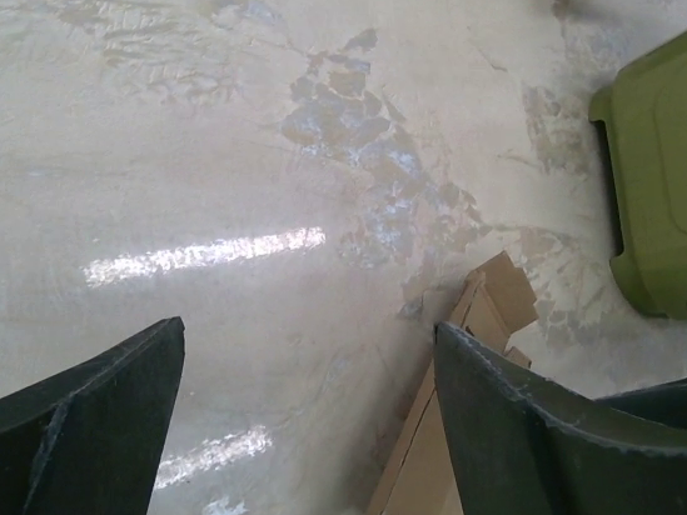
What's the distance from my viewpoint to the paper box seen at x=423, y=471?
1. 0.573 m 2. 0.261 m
2. 0.261 m
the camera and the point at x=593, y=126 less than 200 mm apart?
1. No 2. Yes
1. No
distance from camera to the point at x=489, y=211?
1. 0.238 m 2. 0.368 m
2. 0.368 m
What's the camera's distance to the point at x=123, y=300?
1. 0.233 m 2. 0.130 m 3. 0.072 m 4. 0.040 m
1. 0.233 m
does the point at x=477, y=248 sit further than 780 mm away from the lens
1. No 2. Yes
1. No
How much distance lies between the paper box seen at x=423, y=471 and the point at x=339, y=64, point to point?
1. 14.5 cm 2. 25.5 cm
2. 25.5 cm
